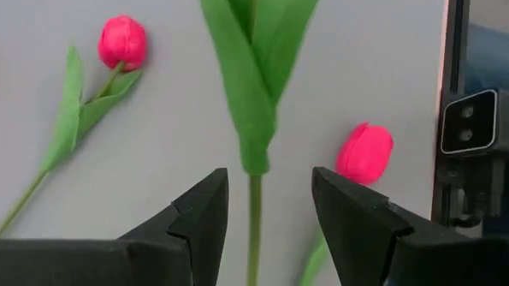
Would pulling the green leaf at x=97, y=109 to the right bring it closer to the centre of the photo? yes
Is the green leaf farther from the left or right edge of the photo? right
